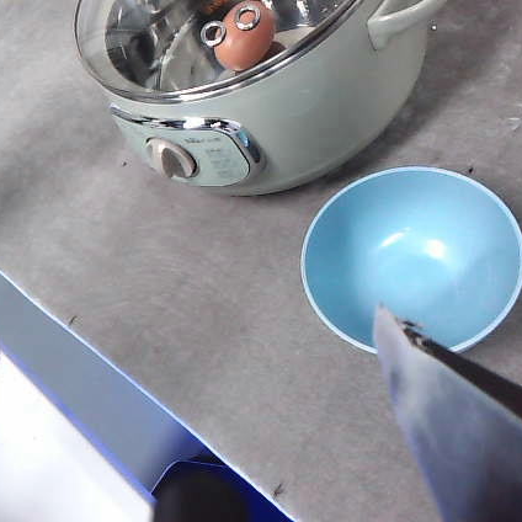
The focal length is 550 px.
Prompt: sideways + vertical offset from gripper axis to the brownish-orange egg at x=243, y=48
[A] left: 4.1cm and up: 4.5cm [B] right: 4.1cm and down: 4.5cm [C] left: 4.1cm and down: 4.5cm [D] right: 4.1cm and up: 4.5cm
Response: [D]

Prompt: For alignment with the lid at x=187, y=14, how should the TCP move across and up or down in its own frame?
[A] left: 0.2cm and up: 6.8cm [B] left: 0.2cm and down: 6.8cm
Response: [A]

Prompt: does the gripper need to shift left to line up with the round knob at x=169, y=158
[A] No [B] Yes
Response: [B]

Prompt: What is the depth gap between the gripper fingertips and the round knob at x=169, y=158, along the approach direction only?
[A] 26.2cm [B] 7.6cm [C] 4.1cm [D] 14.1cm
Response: [A]

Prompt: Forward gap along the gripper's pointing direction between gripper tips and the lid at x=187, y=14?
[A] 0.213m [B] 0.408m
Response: [B]

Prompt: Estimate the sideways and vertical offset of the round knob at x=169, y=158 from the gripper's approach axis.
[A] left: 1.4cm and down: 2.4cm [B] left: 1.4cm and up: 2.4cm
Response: [A]

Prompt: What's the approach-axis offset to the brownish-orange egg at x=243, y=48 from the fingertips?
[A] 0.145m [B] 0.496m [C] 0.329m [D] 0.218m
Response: [C]

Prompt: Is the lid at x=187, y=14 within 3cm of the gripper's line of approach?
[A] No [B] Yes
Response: [A]

